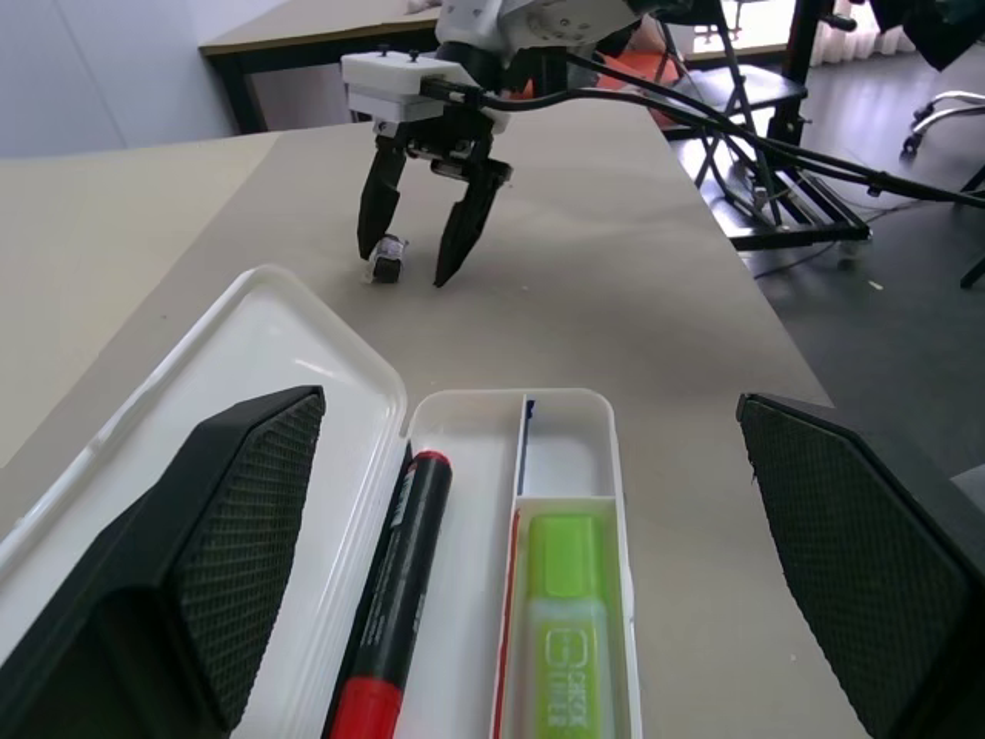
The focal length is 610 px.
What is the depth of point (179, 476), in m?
0.068
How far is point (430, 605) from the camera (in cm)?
21.1
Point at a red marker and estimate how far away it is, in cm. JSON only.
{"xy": [367, 715], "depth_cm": 16.7}
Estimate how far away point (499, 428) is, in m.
0.271
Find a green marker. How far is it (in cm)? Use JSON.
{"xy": [570, 684], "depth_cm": 17.0}
